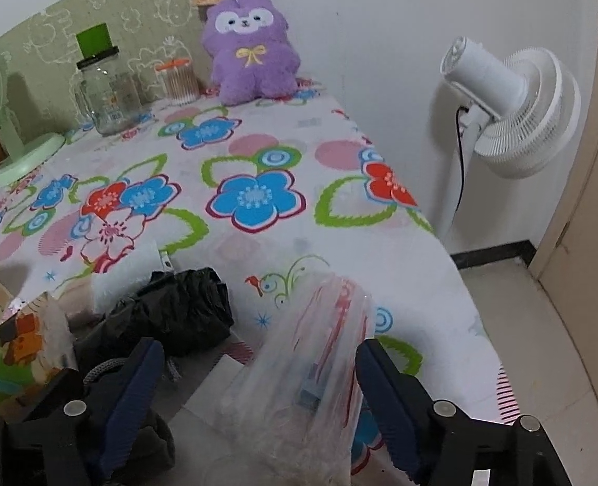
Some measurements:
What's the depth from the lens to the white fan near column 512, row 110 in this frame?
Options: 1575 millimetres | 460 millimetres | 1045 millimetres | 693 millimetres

460 millimetres

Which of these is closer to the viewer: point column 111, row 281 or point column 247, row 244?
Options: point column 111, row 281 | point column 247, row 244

point column 111, row 281

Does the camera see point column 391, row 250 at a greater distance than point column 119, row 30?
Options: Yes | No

No

